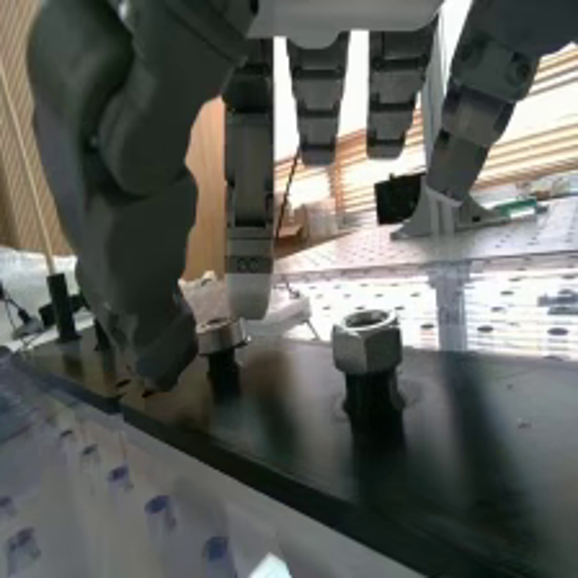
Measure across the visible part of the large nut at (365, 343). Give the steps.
Actual size: about 1.8 cm
Opposite edges: (334, 343), (401, 343)
Size in the image = 401 - 334 = 67 px
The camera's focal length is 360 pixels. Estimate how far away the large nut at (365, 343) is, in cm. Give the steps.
Distance = focal length * actual size / size in the image = 360 * 1.8 / 67 = 9.7 cm
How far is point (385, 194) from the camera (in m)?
2.525
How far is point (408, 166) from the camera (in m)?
2.610
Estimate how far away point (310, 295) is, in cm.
27.3
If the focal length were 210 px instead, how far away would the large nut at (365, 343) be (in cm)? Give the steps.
Distance = focal length * actual size / size in the image = 210 * 1.8 / 67 = 5.6 cm
